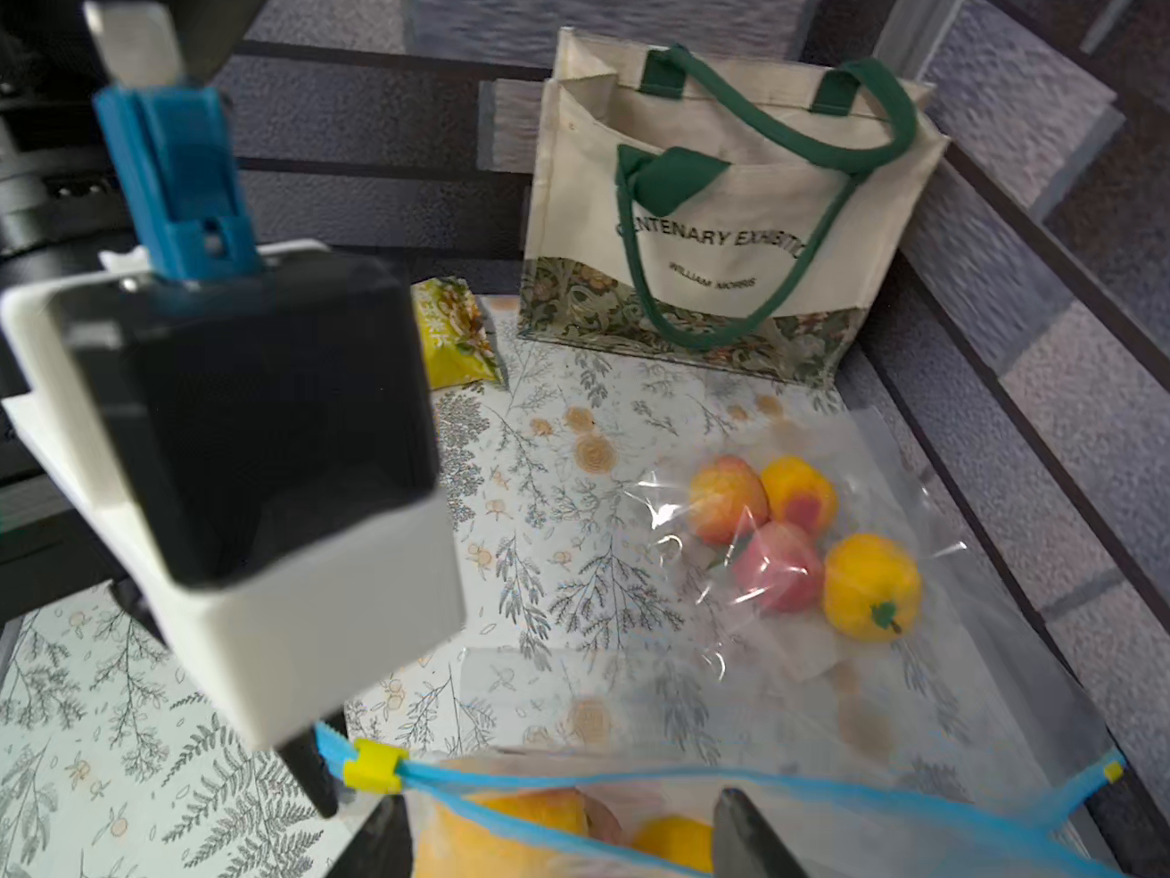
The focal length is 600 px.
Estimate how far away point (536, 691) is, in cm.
42.1
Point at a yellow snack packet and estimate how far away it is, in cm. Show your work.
Pixel: (460, 359)
Edges: (443, 278), (464, 383)
Apparent span = √((464 − 443)² + (383 − 278)²) = 107 px
Physical span ≈ 10.4 cm
Depth = focal length × physical span / apparent span = 600 × 10.4 / 107 = 58.3 cm
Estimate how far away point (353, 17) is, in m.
0.49
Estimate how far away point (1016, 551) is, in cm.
51.0
